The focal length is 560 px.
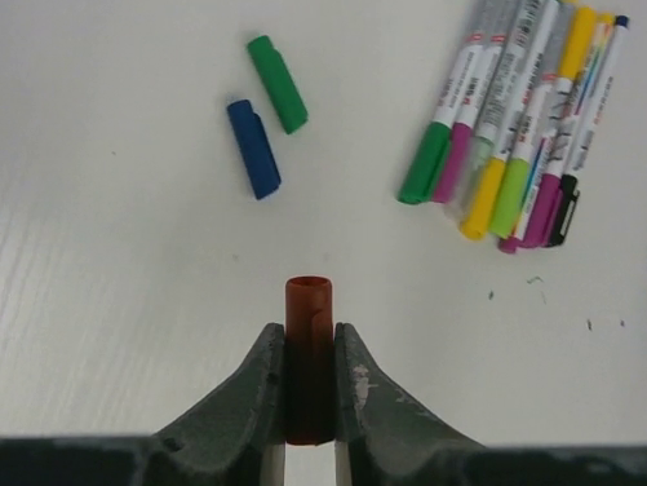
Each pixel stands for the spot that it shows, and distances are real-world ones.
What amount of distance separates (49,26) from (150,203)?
7.7 centimetres

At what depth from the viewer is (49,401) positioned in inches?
8.47

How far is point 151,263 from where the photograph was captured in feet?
0.755

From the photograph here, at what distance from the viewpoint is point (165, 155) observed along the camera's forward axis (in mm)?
232

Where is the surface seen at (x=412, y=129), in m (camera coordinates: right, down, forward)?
(0.044, -0.055, 0.277)

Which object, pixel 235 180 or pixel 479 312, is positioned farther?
pixel 479 312

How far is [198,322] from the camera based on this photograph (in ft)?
0.779

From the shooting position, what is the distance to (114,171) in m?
0.225

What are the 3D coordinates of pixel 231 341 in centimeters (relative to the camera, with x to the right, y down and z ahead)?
(-4.0, 4.3, 24.3)

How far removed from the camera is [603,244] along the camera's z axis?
0.326 metres

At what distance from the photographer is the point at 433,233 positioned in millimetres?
282

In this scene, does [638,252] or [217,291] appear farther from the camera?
[638,252]

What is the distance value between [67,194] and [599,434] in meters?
0.315

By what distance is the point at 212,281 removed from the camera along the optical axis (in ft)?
0.786

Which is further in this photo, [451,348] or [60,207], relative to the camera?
[451,348]

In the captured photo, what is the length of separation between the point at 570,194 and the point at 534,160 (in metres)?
0.029

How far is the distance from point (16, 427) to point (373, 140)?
0.195 metres

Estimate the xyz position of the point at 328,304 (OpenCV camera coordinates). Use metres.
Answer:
(0.001, 0.015, 0.133)

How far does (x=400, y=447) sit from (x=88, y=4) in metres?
0.217

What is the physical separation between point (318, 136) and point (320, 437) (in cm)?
16.0

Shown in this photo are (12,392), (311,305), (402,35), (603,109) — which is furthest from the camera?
(603,109)

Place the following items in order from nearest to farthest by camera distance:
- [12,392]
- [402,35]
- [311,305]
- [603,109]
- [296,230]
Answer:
[311,305]
[12,392]
[296,230]
[402,35]
[603,109]

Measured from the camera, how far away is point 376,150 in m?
0.269
